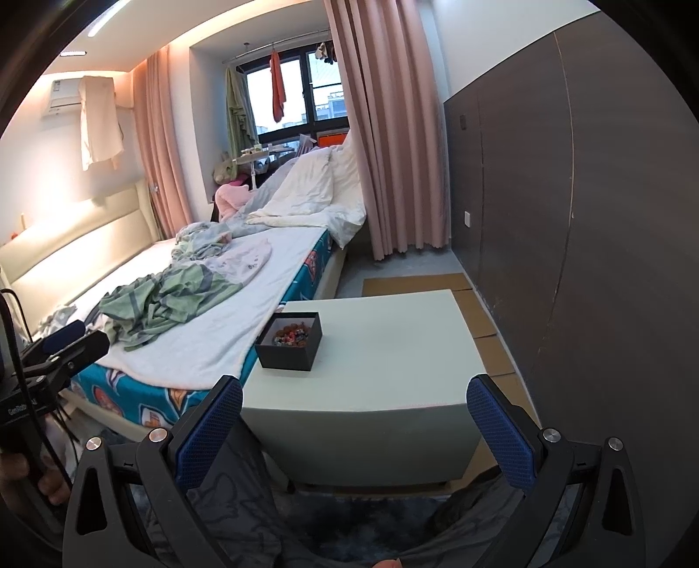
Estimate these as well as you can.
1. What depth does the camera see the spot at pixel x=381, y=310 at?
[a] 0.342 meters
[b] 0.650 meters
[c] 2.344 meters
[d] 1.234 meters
b
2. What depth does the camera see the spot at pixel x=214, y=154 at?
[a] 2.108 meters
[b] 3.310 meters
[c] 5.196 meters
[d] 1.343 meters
a
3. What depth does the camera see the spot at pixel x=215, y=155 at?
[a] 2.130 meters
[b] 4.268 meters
a
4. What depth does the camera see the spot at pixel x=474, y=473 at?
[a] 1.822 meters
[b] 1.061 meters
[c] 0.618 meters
c
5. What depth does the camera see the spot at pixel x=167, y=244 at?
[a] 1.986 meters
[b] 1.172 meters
a
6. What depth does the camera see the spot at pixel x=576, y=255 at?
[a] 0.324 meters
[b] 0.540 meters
b
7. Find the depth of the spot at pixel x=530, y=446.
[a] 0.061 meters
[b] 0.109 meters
a
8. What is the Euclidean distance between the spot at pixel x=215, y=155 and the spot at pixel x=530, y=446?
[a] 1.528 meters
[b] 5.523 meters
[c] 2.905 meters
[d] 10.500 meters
c
